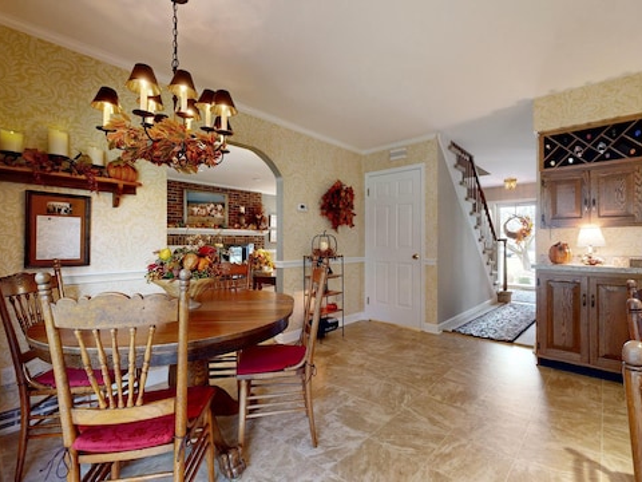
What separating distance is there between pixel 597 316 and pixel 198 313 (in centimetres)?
311

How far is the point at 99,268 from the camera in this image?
251cm

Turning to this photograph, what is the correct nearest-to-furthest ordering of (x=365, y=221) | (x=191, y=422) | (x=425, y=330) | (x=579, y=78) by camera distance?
(x=191, y=422) → (x=579, y=78) → (x=425, y=330) → (x=365, y=221)

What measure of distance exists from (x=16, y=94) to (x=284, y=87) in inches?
73.6

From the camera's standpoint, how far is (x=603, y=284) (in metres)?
2.43

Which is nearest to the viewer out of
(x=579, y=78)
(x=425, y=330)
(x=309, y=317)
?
(x=309, y=317)

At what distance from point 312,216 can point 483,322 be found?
114 inches

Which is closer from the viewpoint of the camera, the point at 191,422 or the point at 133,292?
the point at 191,422

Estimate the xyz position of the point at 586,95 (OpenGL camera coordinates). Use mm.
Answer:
(2466, 1343, -2669)

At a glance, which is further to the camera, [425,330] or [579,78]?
[425,330]

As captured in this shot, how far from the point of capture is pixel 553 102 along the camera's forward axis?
286cm

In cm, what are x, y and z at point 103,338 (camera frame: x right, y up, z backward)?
(-87, -40, -136)

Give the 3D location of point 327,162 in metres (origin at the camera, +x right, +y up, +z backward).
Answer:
(0.11, 1.09, -4.35)

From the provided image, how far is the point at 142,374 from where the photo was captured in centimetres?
115

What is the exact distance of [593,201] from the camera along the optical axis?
8.72 feet

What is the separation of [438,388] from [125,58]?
11.9ft

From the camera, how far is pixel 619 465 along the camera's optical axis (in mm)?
1505

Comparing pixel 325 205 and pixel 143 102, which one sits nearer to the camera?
pixel 143 102

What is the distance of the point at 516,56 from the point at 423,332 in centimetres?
314

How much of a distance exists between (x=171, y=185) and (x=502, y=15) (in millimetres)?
7097

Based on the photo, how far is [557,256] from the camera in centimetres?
278

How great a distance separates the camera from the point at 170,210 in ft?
23.9

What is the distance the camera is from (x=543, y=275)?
9.05 feet
